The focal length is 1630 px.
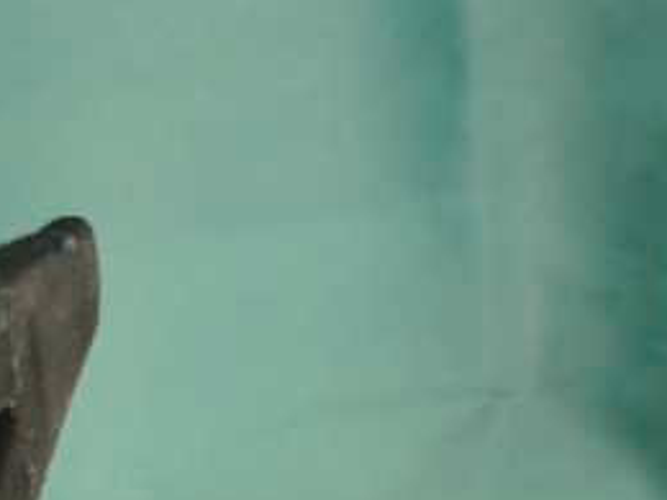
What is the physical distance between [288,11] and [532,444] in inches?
5.72

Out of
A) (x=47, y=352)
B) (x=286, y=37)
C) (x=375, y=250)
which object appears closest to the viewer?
(x=47, y=352)

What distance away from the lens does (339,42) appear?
1.255ft

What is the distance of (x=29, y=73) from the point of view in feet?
1.242

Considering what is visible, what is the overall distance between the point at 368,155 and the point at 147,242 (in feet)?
0.192

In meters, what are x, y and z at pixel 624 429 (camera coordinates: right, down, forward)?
(0.080, 0.049, 0.450)

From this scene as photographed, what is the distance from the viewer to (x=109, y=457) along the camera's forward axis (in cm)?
43.6

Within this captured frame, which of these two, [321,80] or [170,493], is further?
[170,493]

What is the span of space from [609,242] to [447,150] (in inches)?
2.04

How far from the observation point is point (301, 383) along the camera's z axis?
0.430 m

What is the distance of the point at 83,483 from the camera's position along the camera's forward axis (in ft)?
1.442

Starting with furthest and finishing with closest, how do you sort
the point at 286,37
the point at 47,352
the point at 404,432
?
the point at 404,432 > the point at 286,37 > the point at 47,352

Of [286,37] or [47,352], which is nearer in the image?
[47,352]

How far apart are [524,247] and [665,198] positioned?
3.8 cm

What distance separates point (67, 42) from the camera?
375 mm

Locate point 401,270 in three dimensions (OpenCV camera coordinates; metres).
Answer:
(0.017, 0.005, 0.416)

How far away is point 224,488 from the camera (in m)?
0.445

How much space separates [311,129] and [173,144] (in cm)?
3.3

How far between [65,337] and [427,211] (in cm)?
25.7

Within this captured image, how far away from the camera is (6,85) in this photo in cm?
37.9

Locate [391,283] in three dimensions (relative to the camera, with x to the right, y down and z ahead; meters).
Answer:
(0.015, 0.008, 0.418)

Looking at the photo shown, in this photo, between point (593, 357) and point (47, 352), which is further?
point (593, 357)

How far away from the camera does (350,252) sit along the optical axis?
0.412 meters
